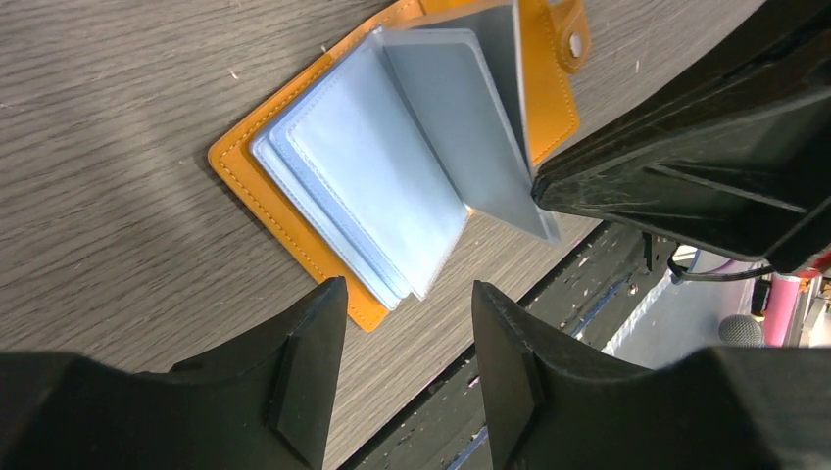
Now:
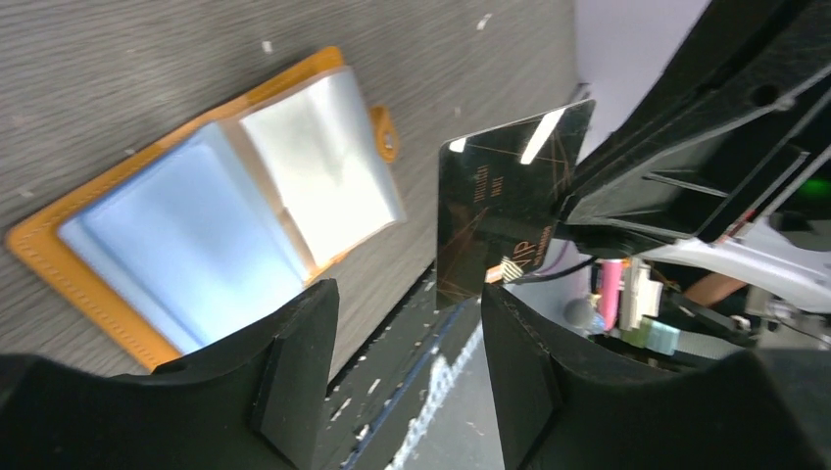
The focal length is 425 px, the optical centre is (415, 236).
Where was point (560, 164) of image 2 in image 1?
moved
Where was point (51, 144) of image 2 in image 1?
[259, 28]
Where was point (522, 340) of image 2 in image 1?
on the gripper
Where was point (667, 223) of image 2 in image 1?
moved
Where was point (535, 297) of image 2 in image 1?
[690, 305]
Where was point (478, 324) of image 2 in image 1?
[627, 319]
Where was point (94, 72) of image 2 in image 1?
out of view
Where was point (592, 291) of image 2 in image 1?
[753, 312]
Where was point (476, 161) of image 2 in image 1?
moved
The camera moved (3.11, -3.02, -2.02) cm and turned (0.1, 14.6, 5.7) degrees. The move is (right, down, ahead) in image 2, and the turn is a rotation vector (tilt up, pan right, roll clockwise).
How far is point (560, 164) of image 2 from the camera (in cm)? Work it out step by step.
Same point in image 1: it moved, so can't triangulate
Estimated depth ≈ 14.2 cm
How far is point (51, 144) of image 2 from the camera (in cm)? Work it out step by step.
Same point in image 1: (259, 28)
Lens distortion: small
Without the rotation = (259, 28) rotated by (-0.1, -14.6, -5.7) degrees = (96, 23)
Shift in y = 23 − 144 = -121 px
Pixels from centre = 23 − 236 = -213 px
Depth = (focal length × move down − pixels from centre × move ahead) ÷ shift = (425 × (-3.02) − (-213) × (-2.02)) ÷ (-121) = (-1283.5 − 430.26) ÷ (-121) = -1713.76 ÷ (-121) = 14.2 cm
